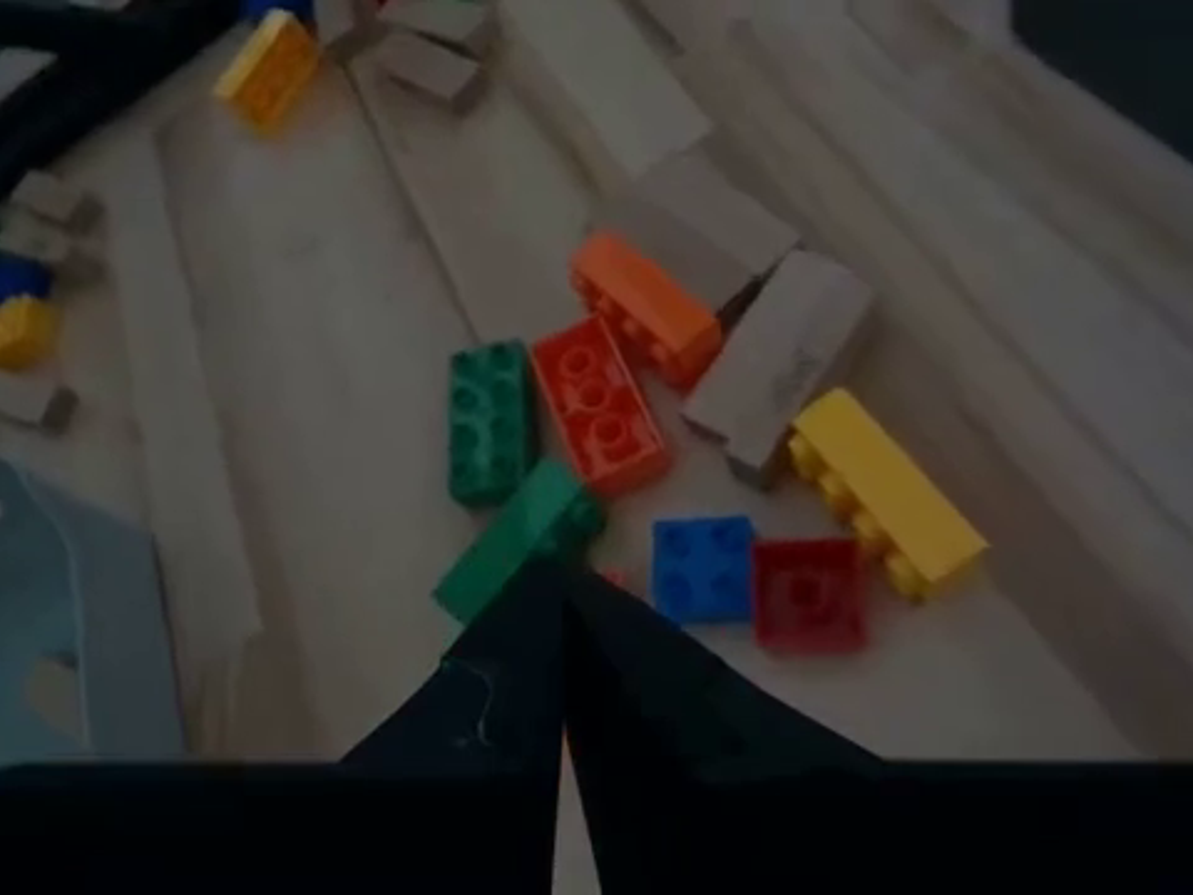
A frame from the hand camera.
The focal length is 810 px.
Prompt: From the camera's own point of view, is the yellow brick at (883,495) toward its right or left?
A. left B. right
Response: B.

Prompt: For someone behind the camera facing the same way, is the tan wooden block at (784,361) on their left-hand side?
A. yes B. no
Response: B.

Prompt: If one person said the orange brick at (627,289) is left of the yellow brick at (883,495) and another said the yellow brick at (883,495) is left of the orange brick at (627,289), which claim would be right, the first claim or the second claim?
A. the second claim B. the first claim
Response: B.

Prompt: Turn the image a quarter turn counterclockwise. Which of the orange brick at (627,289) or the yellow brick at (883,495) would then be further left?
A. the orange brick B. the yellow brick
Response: A.

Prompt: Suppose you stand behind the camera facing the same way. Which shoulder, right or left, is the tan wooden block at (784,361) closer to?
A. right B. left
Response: A.

